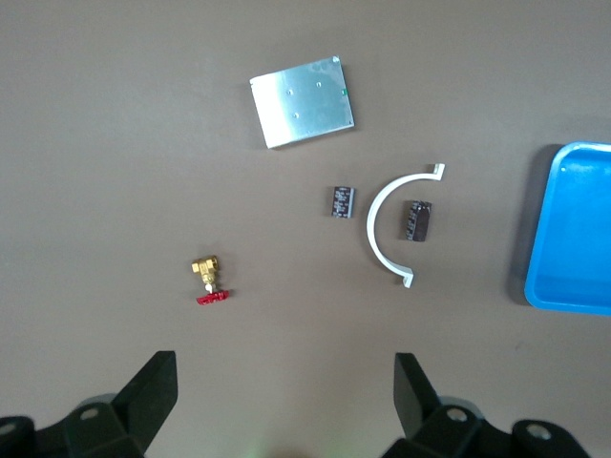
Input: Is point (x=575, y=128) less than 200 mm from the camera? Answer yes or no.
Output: No
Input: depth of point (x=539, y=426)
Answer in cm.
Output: Approx. 9.6 cm
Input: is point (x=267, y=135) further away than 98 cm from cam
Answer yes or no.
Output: No
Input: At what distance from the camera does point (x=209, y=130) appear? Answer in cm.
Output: Approx. 57.3 cm
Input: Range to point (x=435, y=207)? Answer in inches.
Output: Approx. 23.2 in
